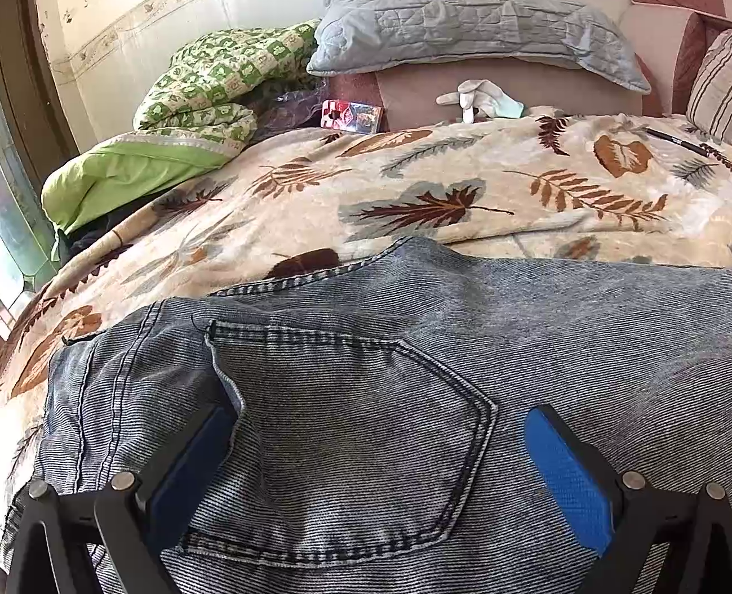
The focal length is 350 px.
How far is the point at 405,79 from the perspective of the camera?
1.828 ft

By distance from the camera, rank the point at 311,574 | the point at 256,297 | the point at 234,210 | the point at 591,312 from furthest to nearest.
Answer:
1. the point at 234,210
2. the point at 256,297
3. the point at 591,312
4. the point at 311,574

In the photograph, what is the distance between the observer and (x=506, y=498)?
0.102 metres

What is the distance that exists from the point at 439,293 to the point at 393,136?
460mm

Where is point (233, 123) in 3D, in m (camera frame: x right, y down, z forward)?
(-0.253, -0.330, 0.562)

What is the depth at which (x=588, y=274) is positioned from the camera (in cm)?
17.7

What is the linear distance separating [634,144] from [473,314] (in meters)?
0.488

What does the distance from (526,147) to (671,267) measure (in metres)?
0.303

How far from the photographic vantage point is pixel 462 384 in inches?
5.59

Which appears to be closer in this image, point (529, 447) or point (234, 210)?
point (529, 447)

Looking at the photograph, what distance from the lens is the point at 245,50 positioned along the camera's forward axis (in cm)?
53.4

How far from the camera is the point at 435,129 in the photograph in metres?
0.541

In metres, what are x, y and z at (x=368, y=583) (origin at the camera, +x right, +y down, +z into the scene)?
(0.000, 0.095, 0.086)

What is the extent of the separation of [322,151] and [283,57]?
0.257 metres

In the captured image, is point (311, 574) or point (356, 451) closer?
point (311, 574)

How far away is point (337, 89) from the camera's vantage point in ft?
1.971

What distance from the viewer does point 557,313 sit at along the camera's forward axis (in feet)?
0.528

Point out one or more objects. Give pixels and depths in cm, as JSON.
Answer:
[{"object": "white glove", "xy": [479, 97], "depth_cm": 55.4}, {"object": "grey quilted pillow", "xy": [466, 27], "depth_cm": 44.1}, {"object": "leaf-print blanket", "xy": [434, 184], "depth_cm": 35.3}, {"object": "red packet", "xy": [351, 116], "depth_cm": 59.9}, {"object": "green quilt", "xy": [197, 101], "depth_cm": 50.4}]
